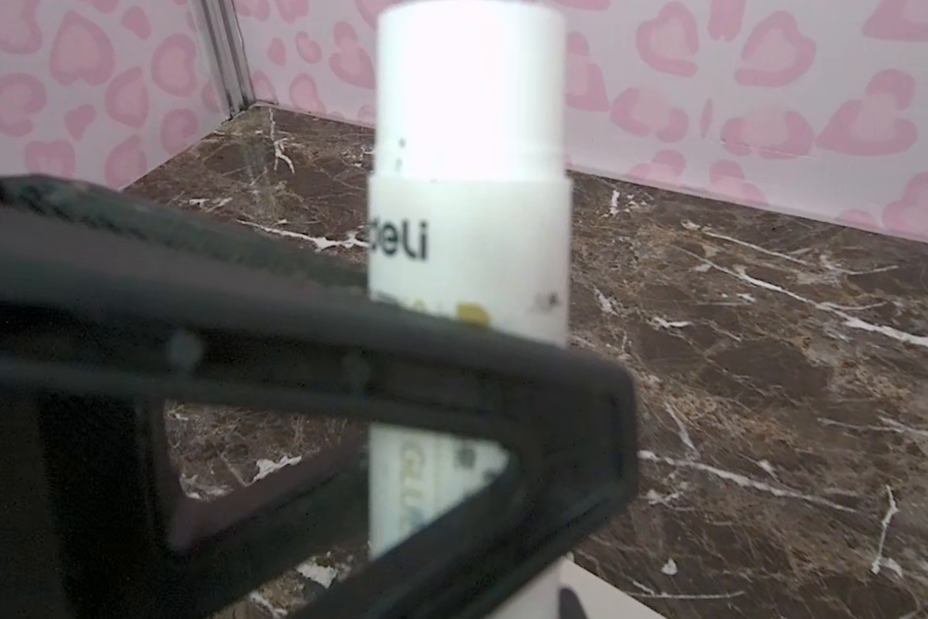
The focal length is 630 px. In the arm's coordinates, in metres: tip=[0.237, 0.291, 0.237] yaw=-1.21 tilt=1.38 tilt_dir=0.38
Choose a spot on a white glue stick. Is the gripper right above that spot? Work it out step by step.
White glue stick: at (470, 189)
Where the gripper would land: (448, 581)
Error right in the image ≈ 0.008 m
Error up in the image ≈ 0.012 m
Image right, in the arm's axes = (cos(yaw), sin(yaw)) = (cos(-1.21), sin(-1.21)) = (0.353, -0.936)
Image up, in the arm's axes = (-sin(yaw), cos(yaw)) = (0.936, 0.353)
Move = error right * image right + error up * image up = 0.008 * (0.353, -0.936) + 0.012 * (0.936, 0.353) = (0.014, -0.003) m
New position = tip + move = (0.237, 0.291) + (0.014, -0.003) = (0.251, 0.288) m
Length of the move = sqrt(0.014^2 + (-0.003)^2) = 0.014 m
Lined up (within 0.02 m)? 0.014 < 0.02, so yes
